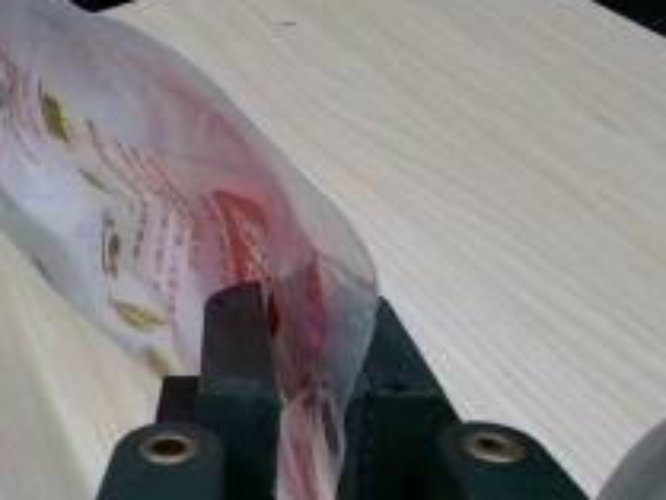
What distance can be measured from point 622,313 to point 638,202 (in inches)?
3.46

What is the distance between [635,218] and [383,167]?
14.2cm

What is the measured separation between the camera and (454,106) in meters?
0.485

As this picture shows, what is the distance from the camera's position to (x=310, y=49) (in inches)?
21.00

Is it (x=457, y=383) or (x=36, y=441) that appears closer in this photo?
(x=36, y=441)

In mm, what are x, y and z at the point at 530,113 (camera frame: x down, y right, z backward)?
(-88, 126, -480)

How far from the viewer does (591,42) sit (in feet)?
1.788

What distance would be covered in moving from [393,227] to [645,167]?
0.525 feet

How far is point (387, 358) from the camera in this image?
0.282 ft

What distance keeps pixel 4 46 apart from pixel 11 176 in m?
0.033

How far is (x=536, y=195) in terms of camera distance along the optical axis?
1.387 ft

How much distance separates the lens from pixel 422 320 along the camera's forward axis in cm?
35.4

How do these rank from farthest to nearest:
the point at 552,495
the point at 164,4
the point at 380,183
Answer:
the point at 164,4 → the point at 380,183 → the point at 552,495

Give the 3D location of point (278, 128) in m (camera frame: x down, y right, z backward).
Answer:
(-0.079, -0.037, -0.462)

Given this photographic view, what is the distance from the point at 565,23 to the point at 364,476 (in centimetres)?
55.0

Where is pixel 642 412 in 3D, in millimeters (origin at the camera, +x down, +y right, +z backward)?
(72, 134, -322)

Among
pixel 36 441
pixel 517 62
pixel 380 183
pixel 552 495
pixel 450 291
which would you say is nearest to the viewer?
pixel 552 495

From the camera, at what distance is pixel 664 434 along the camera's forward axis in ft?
0.436

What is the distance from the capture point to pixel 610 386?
0.331 m

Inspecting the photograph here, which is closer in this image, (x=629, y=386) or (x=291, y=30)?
(x=629, y=386)

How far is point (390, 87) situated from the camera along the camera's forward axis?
0.500 metres

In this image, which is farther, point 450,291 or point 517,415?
point 450,291

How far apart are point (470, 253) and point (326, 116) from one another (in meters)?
0.148
